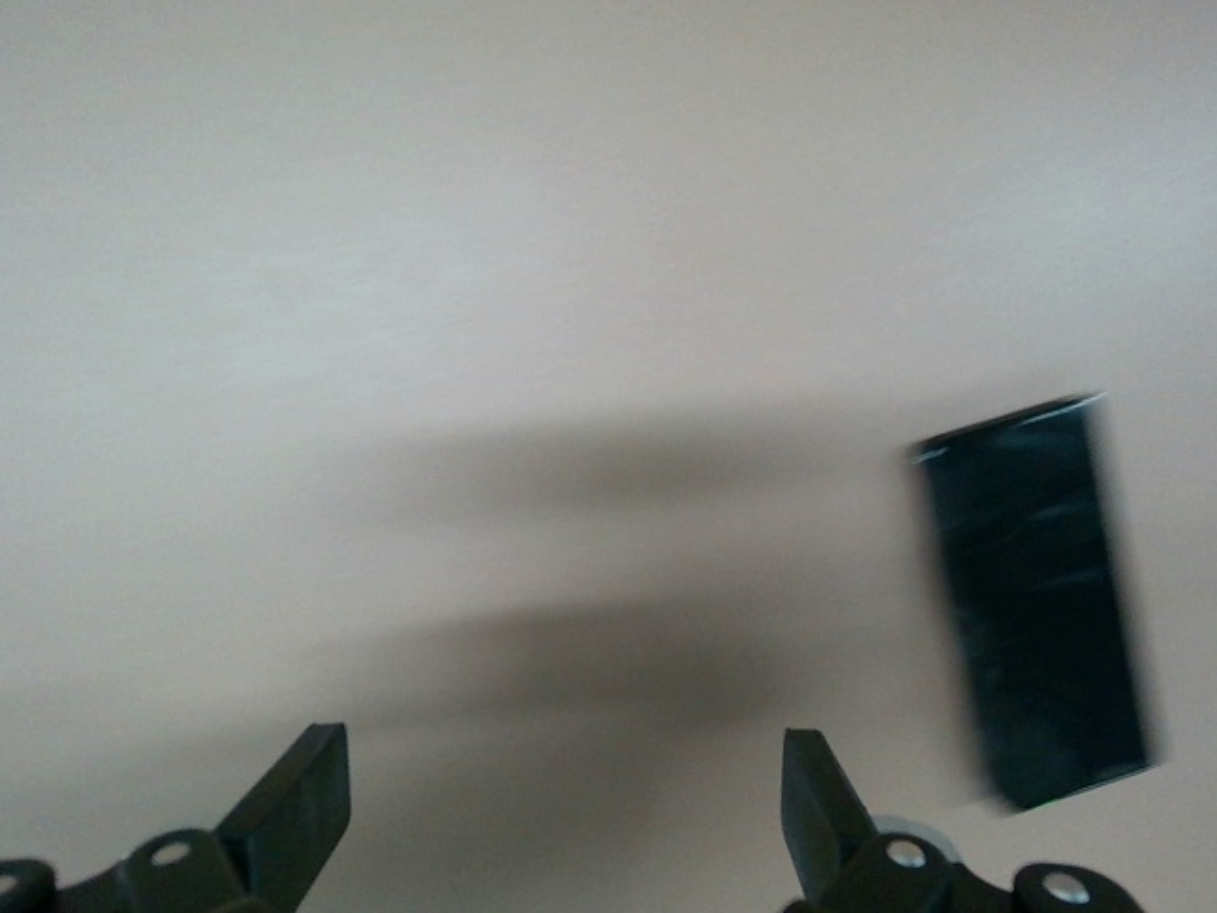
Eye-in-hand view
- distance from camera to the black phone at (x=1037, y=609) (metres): 0.28
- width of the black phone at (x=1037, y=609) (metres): 0.06
